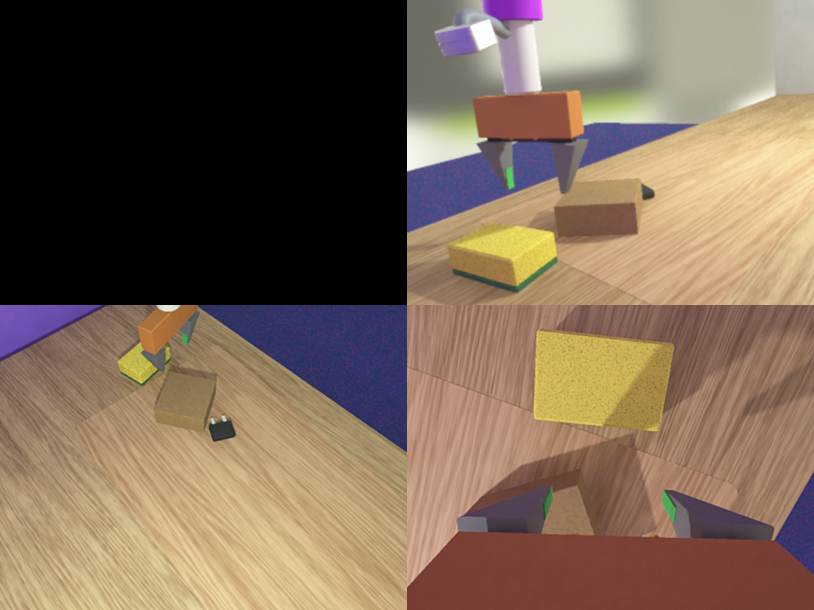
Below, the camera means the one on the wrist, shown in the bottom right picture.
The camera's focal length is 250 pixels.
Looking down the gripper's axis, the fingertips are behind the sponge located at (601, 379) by 3 centimetres.
